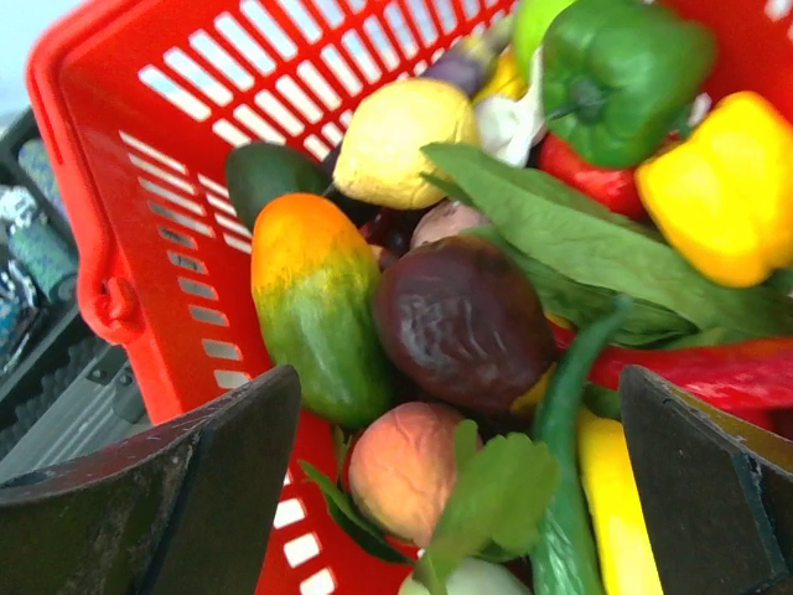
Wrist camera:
Seen from the wrist camera, if the gripper carried a box over to the orange-green fruit seen at (x=314, y=265), which way would the gripper move, left or right? left
If the photo were a map with north at the top, would the orange-green fruit seen at (x=314, y=265) be south of the green apple? yes
If a horizontal line sweeps down the photo from its top edge, which would it touch first, the green apple or the orange-green fruit seen at (x=314, y=265)? the green apple
If this image were projected onto a thin screen and watched from behind the screen, would the green apple appear to the right or left of the orange-green fruit seen at (x=314, y=265)? left
Swinging the camera to the right, is the green apple lost from view later or earlier than the middle of the current shot? later
